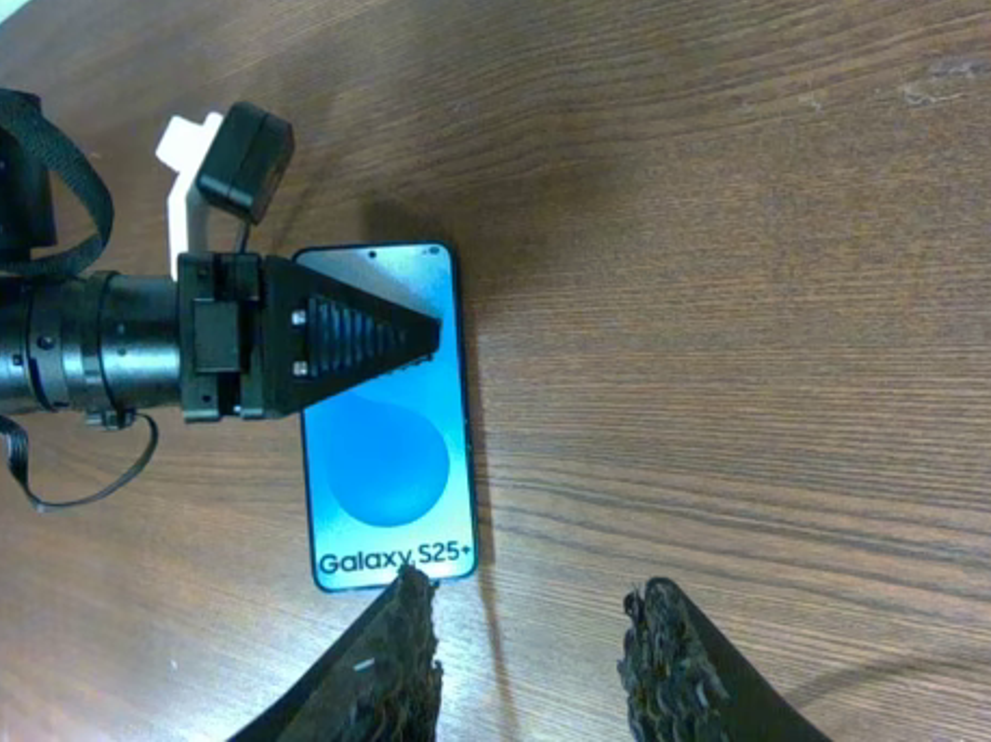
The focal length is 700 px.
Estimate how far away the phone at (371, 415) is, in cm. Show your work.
Physical size: about 7.7 cm
Edges: (301, 421), (467, 408)
Size in pixels = sqrt((467 - 301)^2 + (421 - 408)^2) = 167 px
Distance from the camera = focal length * physical size / size in pixels = 700 * 7.7 / 167 = 32.3 cm
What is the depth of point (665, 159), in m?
0.276
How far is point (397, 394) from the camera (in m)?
0.325
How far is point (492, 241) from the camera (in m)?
0.326
